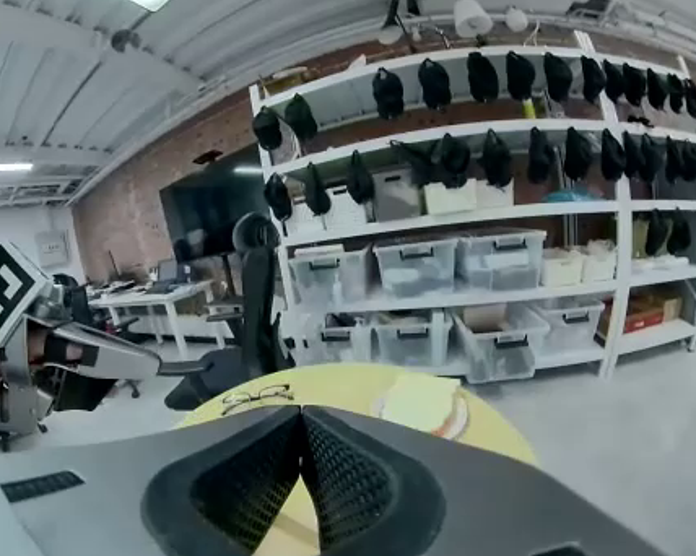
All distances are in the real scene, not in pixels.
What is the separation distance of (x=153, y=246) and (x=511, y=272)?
3.53 m

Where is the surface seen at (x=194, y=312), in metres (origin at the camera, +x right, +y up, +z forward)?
(-1.750, -0.402, 2.449)

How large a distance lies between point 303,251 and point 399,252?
20.38 inches

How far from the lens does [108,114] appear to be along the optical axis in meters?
1.72

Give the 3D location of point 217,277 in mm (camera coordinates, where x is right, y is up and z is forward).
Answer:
(-1338, 15, 2291)

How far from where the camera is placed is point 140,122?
2.20 m

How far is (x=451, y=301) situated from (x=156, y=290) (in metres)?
2.45

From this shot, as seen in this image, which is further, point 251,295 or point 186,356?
point 186,356

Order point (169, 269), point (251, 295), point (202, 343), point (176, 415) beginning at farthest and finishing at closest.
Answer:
1. point (202, 343)
2. point (169, 269)
3. point (176, 415)
4. point (251, 295)

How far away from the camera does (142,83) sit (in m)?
1.57

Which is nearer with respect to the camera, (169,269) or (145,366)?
(145,366)

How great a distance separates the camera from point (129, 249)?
2622 mm

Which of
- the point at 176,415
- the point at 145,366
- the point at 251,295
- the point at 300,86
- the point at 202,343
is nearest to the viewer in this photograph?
the point at 145,366

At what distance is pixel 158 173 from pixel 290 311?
2474 mm

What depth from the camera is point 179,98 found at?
2021mm

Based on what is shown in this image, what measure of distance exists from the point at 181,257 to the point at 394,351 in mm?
1959

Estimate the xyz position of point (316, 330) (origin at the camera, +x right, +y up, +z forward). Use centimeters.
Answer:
(-18.7, -32.1, 145.7)

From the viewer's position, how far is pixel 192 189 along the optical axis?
5.592ft

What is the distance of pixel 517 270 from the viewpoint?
47.16 inches

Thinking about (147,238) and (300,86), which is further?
(147,238)

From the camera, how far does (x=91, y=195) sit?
2648 millimetres

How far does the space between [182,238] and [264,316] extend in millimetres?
1509

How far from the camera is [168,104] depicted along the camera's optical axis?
188.8 cm
